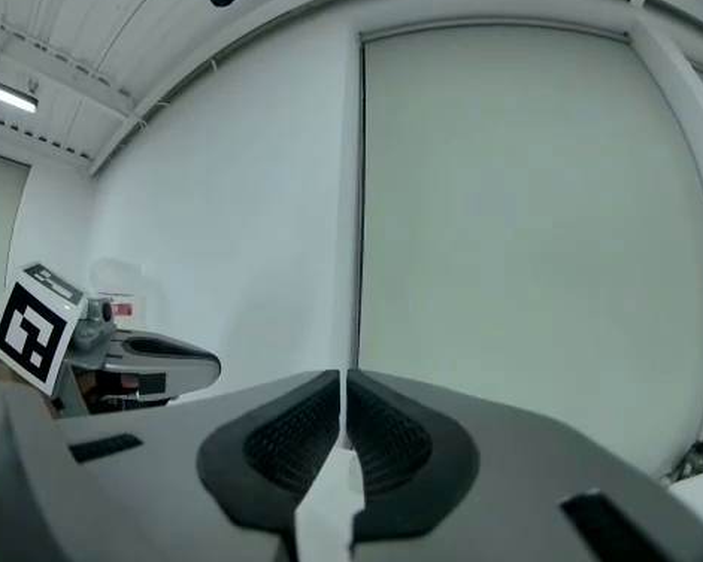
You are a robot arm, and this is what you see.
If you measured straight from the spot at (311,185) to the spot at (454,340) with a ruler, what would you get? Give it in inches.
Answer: 24.0 in
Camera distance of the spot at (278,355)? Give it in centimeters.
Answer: 62.0 cm
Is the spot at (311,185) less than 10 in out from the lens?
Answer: No
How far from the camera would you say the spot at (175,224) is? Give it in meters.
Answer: 0.860 m
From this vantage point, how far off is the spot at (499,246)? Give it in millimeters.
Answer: 580 mm
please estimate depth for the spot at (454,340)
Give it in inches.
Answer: 23.8 in
